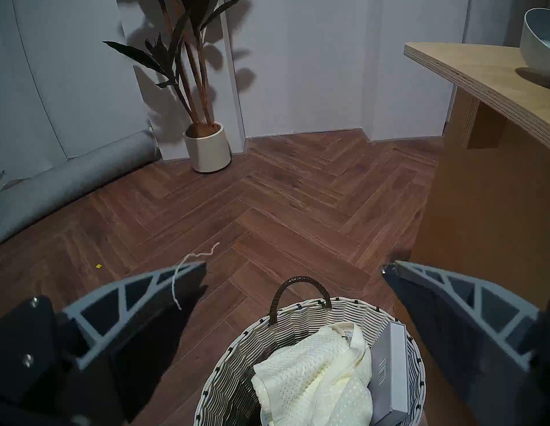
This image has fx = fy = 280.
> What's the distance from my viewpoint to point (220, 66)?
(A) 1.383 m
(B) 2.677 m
A
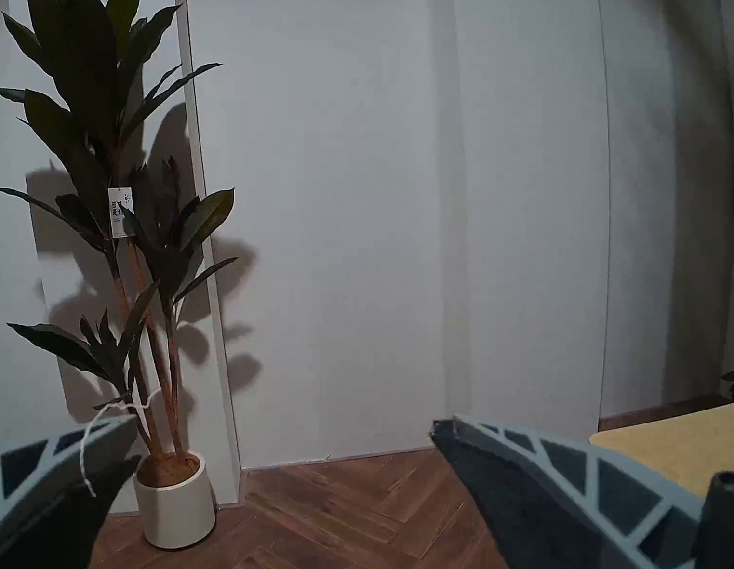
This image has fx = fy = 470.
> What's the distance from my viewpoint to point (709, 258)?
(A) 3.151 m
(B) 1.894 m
B
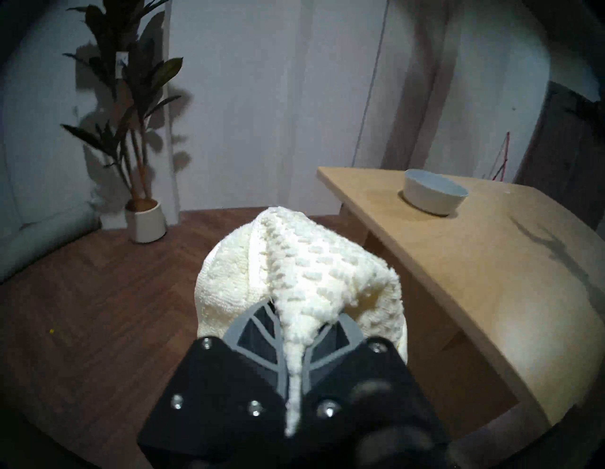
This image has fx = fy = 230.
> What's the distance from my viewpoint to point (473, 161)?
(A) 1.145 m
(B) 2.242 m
B
